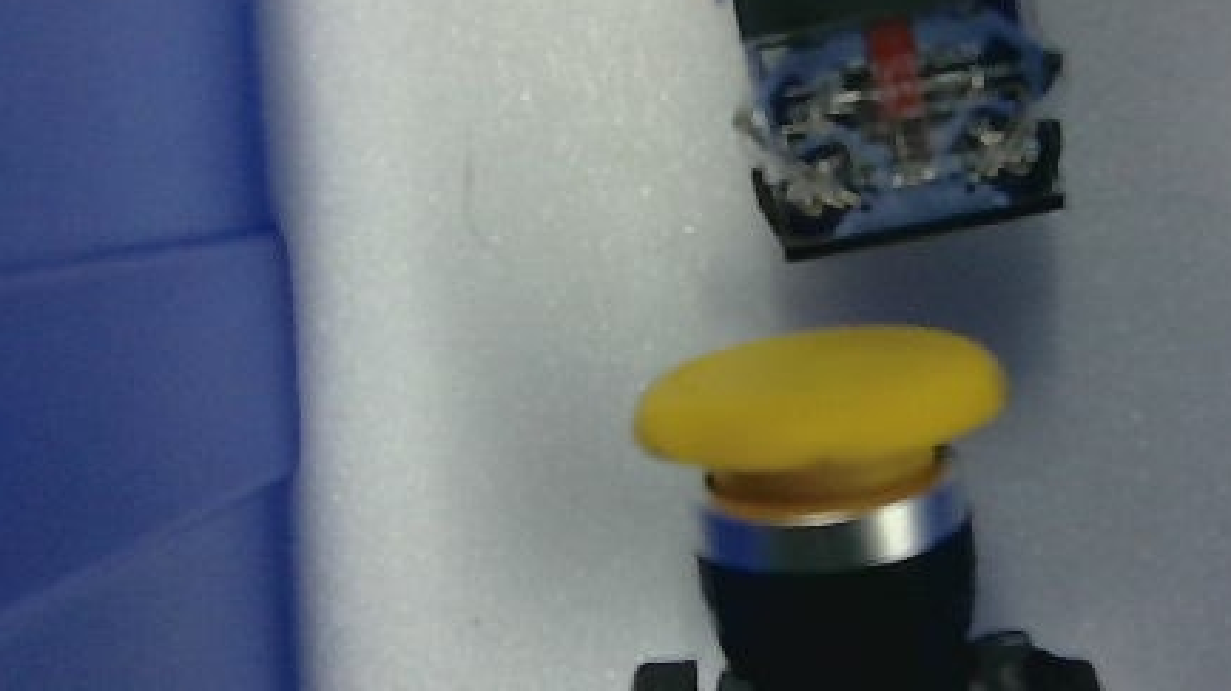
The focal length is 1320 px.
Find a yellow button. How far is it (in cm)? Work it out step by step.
Location: (842, 399)
Edges: (641, 405), (1002, 405)
Span in pixels = 1002 - 641 = 361 px
True span ~ 3.9 cm
Distance = focal length * true span / span in pixels = 1320 * 3.9 / 361 = 14.3 cm
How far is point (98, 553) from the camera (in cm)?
13.5
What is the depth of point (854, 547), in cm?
12.9
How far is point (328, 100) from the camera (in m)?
0.175
